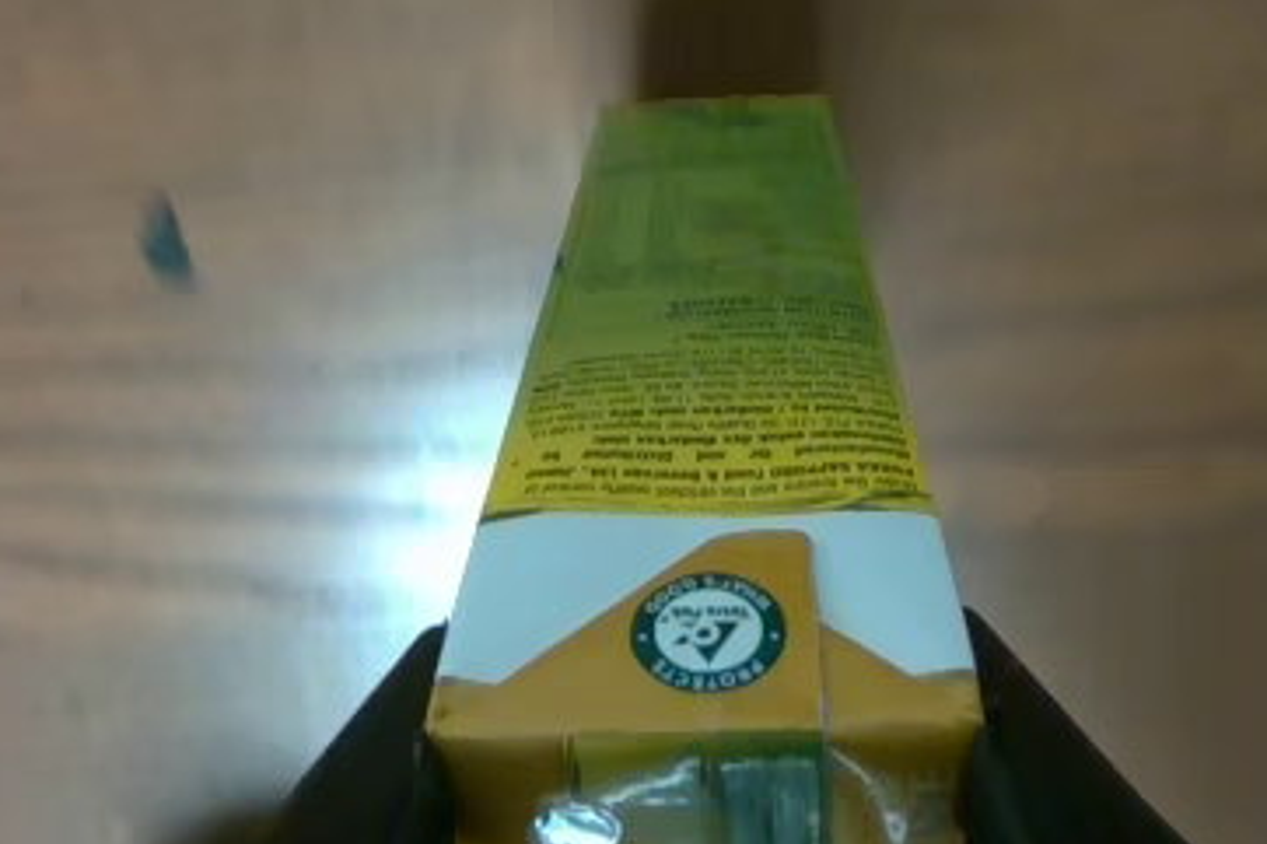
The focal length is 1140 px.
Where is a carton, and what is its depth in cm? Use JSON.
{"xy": [705, 709], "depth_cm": 7.3}
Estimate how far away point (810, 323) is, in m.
0.117
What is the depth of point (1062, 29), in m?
0.208
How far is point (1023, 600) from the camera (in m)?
0.241
